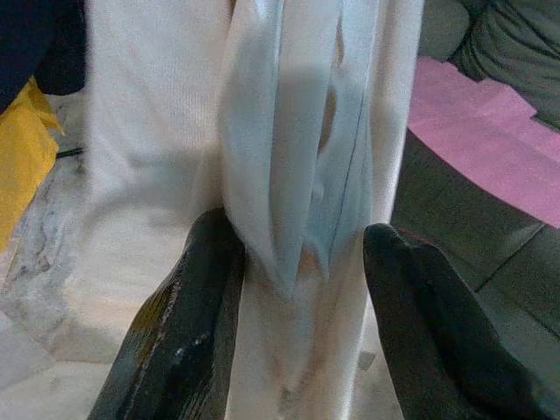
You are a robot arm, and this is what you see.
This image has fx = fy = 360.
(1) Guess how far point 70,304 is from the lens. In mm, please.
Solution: 791 millimetres
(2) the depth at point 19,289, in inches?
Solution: 31.4 inches
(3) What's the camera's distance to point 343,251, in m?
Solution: 0.097 metres
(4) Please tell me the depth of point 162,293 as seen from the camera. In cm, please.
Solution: 6.5 centimetres
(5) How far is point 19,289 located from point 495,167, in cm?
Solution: 105.6 centimetres
